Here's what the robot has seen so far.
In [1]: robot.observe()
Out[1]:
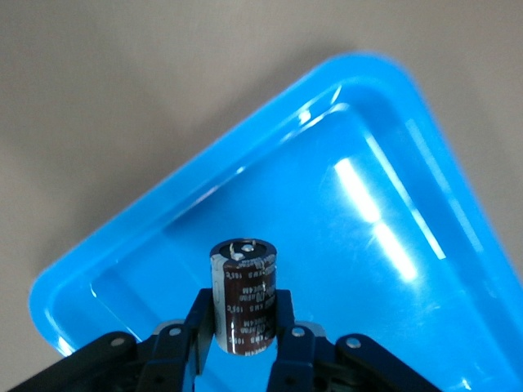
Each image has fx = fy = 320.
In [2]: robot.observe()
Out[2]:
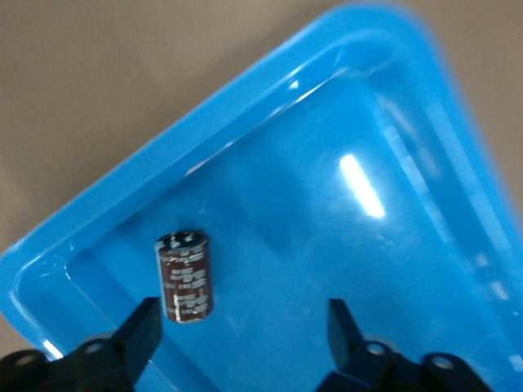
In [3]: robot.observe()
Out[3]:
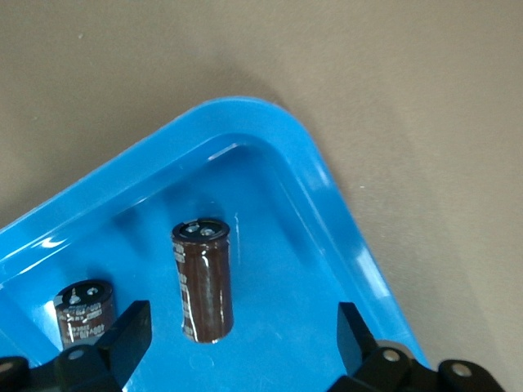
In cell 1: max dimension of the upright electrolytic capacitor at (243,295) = 5.2 centimetres
